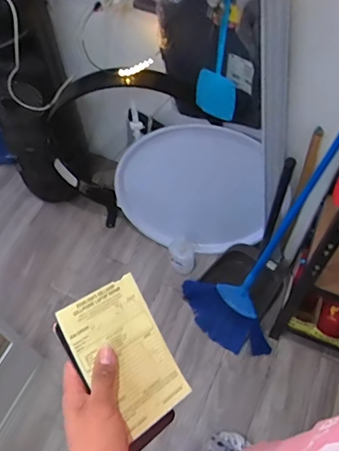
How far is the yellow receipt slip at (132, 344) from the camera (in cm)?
47.8
